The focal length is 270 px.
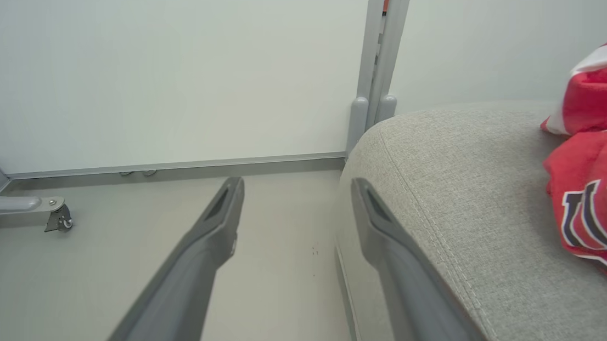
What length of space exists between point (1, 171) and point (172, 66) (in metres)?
0.627

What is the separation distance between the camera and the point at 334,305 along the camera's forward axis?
0.510 meters

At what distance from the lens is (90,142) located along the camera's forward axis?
65.1cm

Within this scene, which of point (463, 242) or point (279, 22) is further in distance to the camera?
point (279, 22)

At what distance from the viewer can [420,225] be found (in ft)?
0.830

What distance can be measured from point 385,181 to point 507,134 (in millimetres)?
140

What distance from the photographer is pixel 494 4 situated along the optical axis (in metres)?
0.555

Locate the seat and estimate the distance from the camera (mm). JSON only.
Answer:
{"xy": [457, 185], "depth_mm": 260}

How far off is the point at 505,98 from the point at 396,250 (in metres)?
0.819

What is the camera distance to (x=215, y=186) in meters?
0.767

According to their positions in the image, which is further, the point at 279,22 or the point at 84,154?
the point at 84,154

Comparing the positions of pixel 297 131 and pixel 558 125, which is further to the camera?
pixel 297 131

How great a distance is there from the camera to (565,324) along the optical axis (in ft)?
0.520

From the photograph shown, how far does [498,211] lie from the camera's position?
22.7 centimetres

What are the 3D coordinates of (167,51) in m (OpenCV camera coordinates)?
(-0.280, -0.245, 0.542)

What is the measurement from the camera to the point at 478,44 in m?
0.607

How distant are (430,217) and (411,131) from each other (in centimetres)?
13.3

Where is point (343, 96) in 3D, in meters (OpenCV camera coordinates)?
(0.096, -0.177, 0.654)

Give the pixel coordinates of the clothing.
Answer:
(595, 185)
